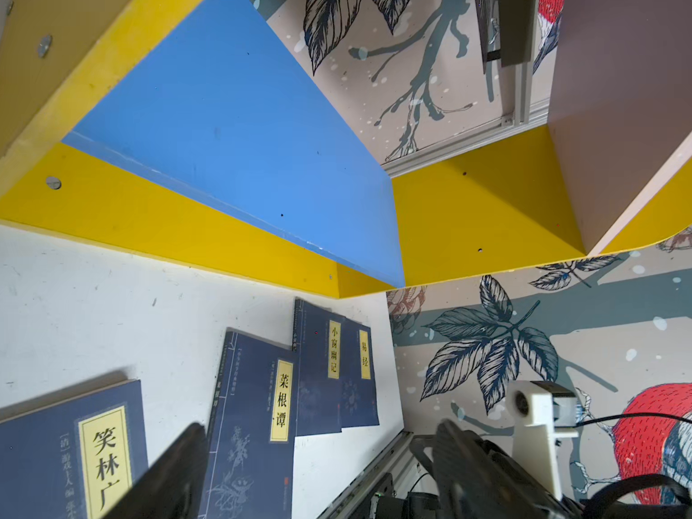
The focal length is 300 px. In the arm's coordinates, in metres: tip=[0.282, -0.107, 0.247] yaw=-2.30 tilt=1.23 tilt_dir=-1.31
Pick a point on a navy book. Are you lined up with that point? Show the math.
Navy book: pixel (34, 475)
Spot straight below the gripper: (36, 429)
Error right in the picture ≈ 0.007 m
Error up in the picture ≈ -0.026 m
Picture right, in the arm's axes = (cos(yaw), sin(yaw)) = (cos(-2.30), sin(-2.30)) = (-0.666, -0.746)
Picture up, in the arm's axes = (-sin(yaw), cos(yaw)) = (0.746, -0.666)
Move = error right × picture right + error up × picture up = 0.007 × (-0.666, -0.746) + (-0.026) × (0.746, -0.666) = (-0.024, 0.012) m
Goal = tip + move = (0.282, -0.107) + (-0.024, 0.012) = (0.258, -0.095) m
Length of the move = √((-0.024)² + 0.012²) = 0.027 m
Lined up (within 0.02 m)? 0.027 ≥ 0.02, so no
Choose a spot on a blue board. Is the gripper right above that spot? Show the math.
Blue board: pixel (217, 120)
Spot straight below the gripper: (36, 429)
Error right in the picture ≈ 0.001 m
Error up in the picture ≈ 0.181 m
Picture right, in the arm's axes = (cos(yaw), sin(yaw)) = (cos(-2.30), sin(-2.30)) = (-0.666, -0.746)
Picture up, in the arm's axes = (-sin(yaw), cos(yaw)) = (0.746, -0.666)
Move = error right × picture right + error up × picture up = 0.001 × (-0.666, -0.746) + 0.181 × (0.746, -0.666) = (0.134, -0.121) m
Goal = tip + move = (0.282, -0.107) + (0.134, -0.121) = (0.416, -0.228) m
Length of the move = √(0.134² + (-0.121)²) = 0.181 m
Lined up (within 0.02 m)? 0.181 ≥ 0.02, so no
